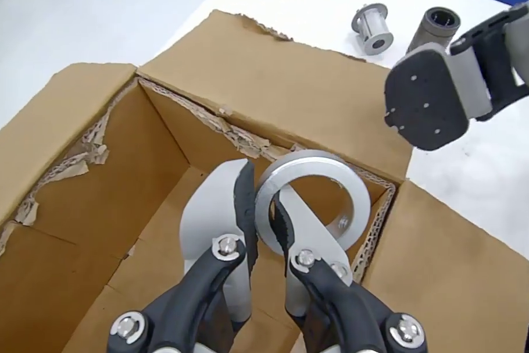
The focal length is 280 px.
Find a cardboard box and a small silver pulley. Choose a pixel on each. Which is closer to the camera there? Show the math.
Cardboard box: pixel (54, 235), depth ≈ 22.7 cm
Small silver pulley: pixel (369, 22), depth ≈ 42.3 cm
Compare the depths: 22.7 < 42.3
Closer to the camera: cardboard box
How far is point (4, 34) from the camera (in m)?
1.547
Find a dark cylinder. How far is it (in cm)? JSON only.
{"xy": [439, 24], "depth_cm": 39.6}
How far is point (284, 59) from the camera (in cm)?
25.1
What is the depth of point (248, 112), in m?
0.214
